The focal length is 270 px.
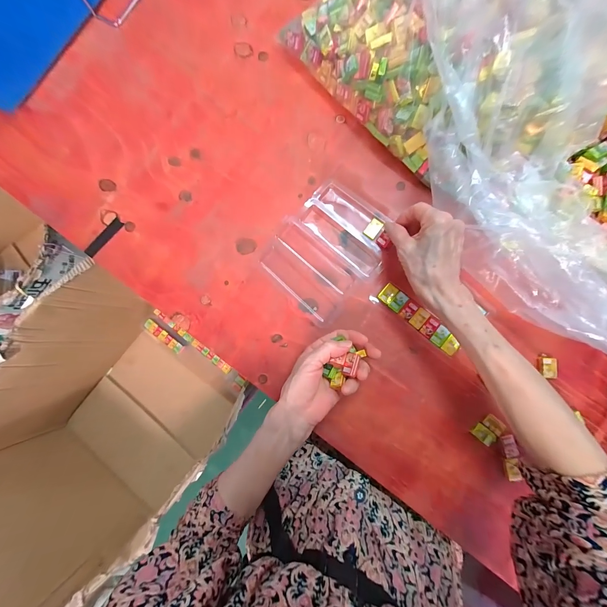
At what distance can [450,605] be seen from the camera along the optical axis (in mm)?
310

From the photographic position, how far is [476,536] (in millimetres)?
328

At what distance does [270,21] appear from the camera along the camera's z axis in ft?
1.363

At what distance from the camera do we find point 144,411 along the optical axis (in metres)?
0.743

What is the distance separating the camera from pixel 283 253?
14.61 inches

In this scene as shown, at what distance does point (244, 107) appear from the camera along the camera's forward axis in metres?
0.404

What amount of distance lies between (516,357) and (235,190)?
0.398 meters

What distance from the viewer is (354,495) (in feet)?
1.142

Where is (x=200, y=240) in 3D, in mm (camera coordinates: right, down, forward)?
(-148, -91, 386)

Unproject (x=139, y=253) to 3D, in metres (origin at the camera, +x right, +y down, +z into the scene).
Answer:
(-0.233, -0.072, 0.380)

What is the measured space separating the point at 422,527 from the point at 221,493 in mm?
264

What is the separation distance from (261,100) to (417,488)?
0.580 meters

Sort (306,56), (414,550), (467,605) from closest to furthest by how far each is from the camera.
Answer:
(414,550), (306,56), (467,605)

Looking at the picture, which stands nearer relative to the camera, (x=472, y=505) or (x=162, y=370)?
(x=472, y=505)

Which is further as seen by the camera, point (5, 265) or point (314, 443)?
point (5, 265)

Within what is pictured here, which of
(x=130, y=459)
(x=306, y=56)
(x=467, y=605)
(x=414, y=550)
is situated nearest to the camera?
(x=414, y=550)

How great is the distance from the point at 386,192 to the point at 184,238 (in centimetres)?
29.6

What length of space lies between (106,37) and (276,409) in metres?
0.636

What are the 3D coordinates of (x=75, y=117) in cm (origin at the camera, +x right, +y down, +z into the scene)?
(-35.9, -29.4, 42.1)

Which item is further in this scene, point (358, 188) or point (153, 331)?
point (153, 331)

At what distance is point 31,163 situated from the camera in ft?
1.375

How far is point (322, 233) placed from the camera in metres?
0.372

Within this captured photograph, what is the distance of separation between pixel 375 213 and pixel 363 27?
227mm
